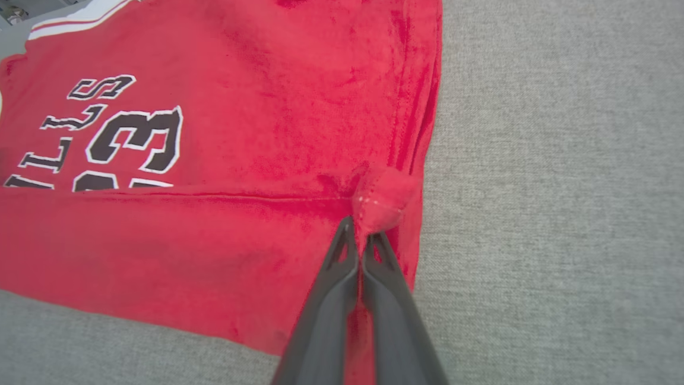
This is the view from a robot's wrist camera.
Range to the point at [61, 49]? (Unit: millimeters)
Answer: 275 mm
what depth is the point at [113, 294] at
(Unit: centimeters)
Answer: 14.8 cm
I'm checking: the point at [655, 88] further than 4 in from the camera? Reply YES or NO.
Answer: YES
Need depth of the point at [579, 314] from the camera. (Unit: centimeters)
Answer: 10.5 cm
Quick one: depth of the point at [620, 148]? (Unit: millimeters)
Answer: 124 mm
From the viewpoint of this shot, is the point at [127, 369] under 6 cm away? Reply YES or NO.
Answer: NO
